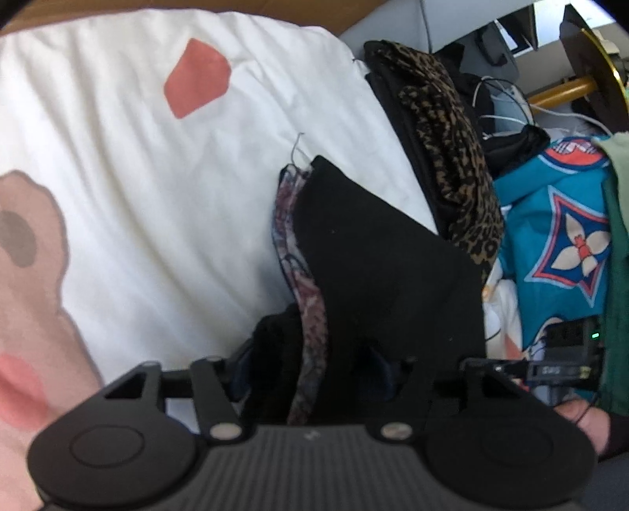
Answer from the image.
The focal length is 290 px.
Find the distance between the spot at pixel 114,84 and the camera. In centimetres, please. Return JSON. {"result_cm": 12.2}
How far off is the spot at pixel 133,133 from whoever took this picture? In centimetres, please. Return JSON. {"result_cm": 13.1}
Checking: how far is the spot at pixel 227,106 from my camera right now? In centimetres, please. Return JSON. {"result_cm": 17.4}
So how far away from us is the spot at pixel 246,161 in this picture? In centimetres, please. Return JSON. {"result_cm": 17.7}
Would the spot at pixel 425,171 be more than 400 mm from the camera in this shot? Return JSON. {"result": false}
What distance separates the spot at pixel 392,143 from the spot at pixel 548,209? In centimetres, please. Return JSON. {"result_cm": 34.4}
